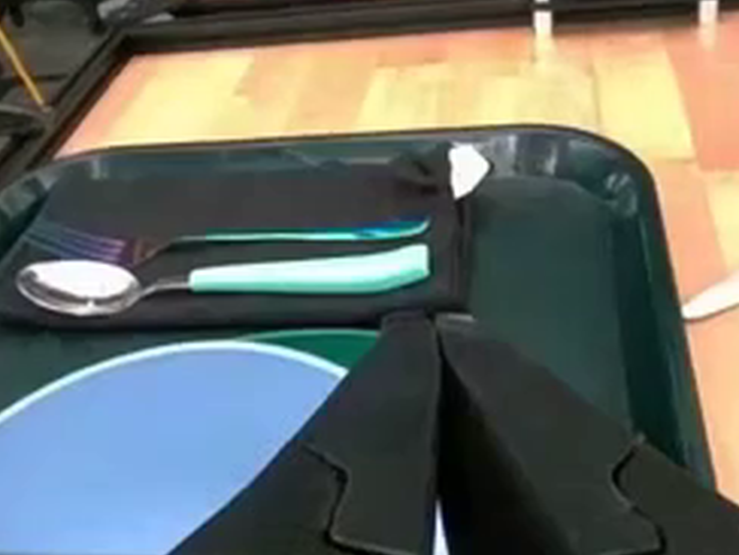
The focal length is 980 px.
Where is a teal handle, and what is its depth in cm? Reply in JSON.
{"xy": [367, 274], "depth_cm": 45.6}
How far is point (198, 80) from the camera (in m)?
0.706
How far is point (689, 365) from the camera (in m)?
0.362
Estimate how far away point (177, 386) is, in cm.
31.7
